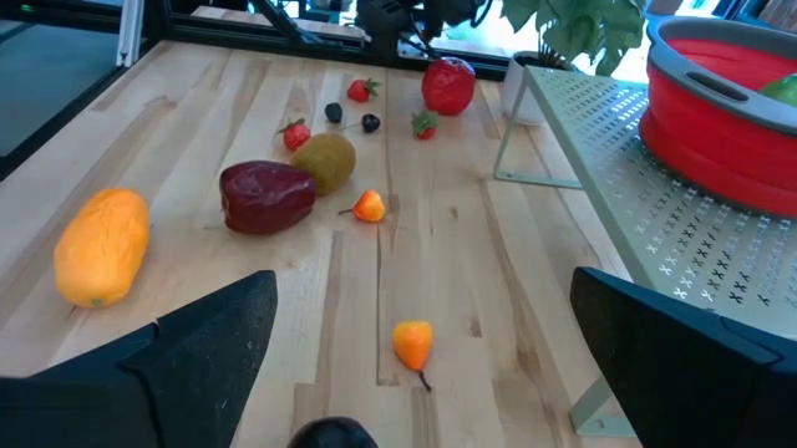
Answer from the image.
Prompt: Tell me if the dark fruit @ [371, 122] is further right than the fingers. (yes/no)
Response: no

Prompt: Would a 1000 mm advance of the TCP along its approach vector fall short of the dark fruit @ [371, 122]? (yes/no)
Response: no

